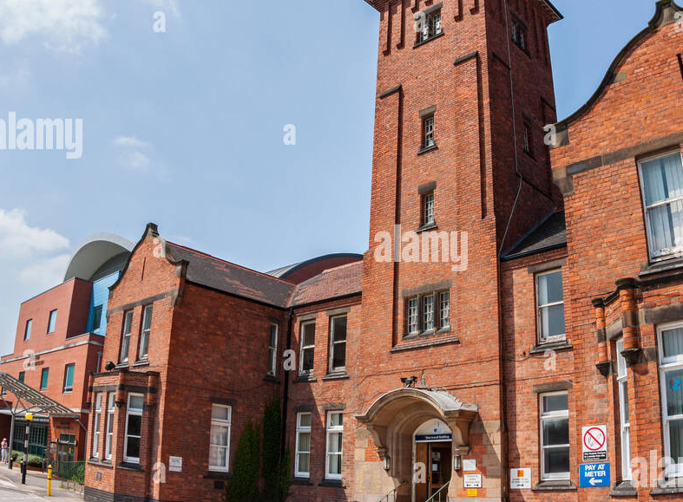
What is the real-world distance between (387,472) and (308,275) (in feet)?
82.8

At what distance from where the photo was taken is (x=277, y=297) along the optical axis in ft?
97.4

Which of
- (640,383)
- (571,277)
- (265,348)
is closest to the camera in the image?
(640,383)

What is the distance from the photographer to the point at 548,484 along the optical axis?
17245 millimetres

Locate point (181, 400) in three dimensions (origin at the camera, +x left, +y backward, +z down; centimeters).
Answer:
(571, -2485, 542)

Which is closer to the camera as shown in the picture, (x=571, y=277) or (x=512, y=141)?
(x=571, y=277)

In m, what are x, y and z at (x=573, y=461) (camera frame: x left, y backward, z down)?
(-5.10, -14.13, 4.66)

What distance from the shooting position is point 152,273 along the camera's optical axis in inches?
1076

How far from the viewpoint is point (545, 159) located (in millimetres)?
23892

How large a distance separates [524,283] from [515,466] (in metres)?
5.21

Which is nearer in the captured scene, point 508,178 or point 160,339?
point 508,178

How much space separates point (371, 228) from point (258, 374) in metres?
7.83

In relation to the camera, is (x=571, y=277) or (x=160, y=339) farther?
(x=160, y=339)

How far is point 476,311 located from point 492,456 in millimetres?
4269

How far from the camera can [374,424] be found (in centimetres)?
2084

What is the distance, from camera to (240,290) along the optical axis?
2826 centimetres

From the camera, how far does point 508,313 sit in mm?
19264

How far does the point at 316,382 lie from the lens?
85.6 ft

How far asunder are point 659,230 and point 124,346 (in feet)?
72.2

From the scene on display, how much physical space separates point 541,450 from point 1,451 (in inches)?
1648

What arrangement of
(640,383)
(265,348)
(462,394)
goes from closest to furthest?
(640,383) → (462,394) → (265,348)

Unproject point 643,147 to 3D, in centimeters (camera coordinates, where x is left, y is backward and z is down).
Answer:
(-614, -1319, -211)

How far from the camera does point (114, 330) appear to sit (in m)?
28.9
